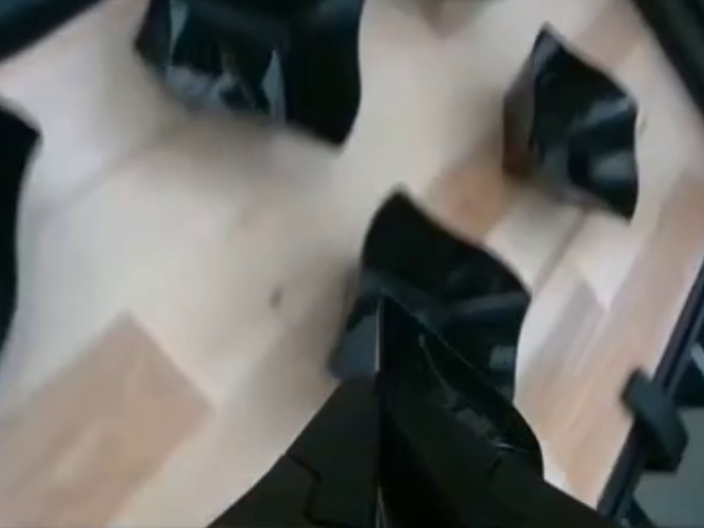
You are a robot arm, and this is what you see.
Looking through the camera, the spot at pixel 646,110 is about 45.4 cm away.
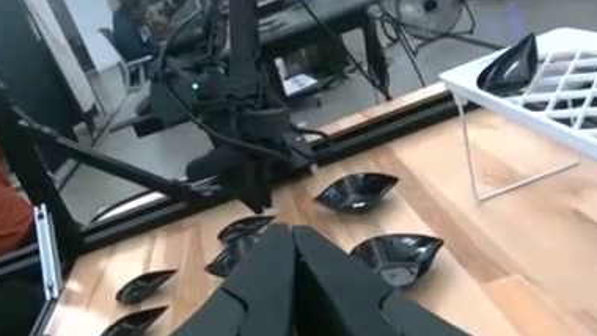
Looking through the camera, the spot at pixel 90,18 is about 466.5 cm away.
